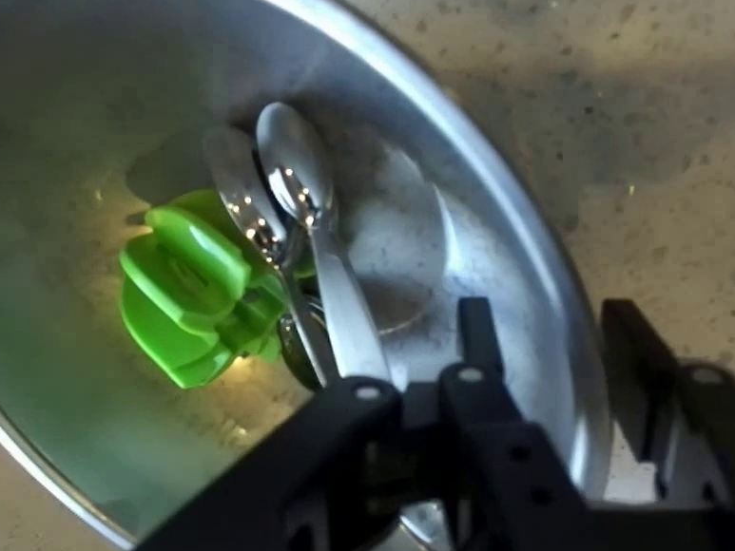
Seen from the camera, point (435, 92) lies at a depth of 11.3 cm.
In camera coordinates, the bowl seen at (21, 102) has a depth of 18.8 cm.
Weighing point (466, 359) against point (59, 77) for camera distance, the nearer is point (466, 359).
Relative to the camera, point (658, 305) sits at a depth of 19.6 cm.
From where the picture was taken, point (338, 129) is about 20.8 cm away.
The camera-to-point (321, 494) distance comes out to 10.1 cm.
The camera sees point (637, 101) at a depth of 17.1 cm.
